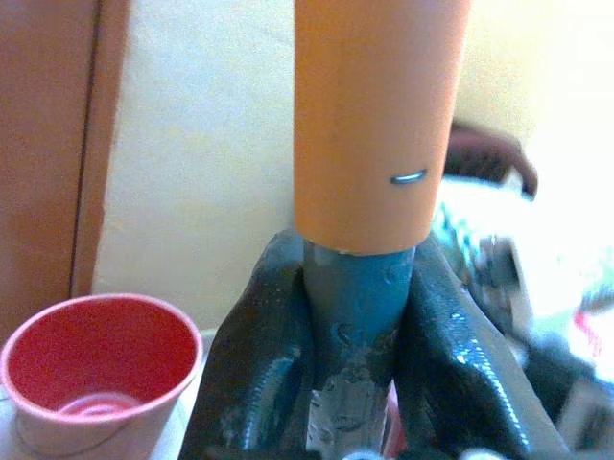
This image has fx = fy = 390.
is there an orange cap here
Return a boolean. True
